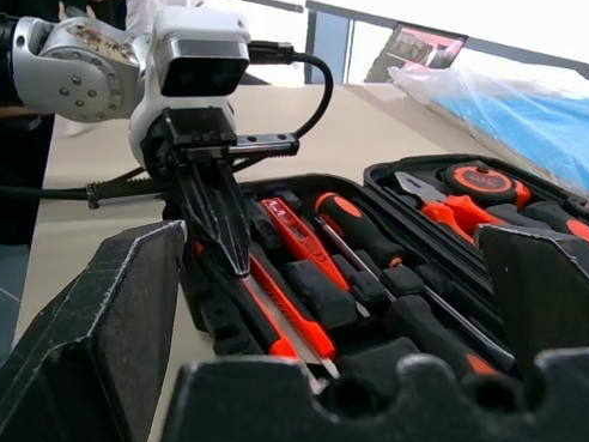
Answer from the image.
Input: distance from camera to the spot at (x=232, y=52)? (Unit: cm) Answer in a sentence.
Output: The estimated depth of the spot at (x=232, y=52) from the camera is 22.5 cm.
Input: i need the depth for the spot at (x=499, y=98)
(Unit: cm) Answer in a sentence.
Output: Relative to the camera, the spot at (x=499, y=98) sits at a depth of 65.8 cm.
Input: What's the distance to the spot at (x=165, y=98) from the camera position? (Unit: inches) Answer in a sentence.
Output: The camera is separated from the spot at (x=165, y=98) by 10.0 in.
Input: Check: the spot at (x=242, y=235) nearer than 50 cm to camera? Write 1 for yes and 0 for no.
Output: 1
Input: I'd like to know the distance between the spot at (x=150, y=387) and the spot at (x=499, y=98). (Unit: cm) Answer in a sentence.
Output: The segment joining the spot at (x=150, y=387) and the spot at (x=499, y=98) has a length of 68.9 cm.
